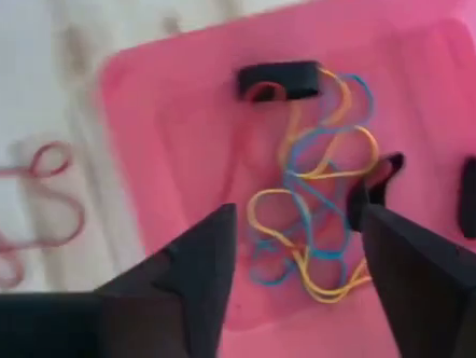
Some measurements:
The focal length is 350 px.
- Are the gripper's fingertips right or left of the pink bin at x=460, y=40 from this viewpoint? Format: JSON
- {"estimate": "left"}
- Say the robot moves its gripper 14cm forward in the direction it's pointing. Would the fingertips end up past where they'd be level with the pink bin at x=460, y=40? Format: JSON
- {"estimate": false}
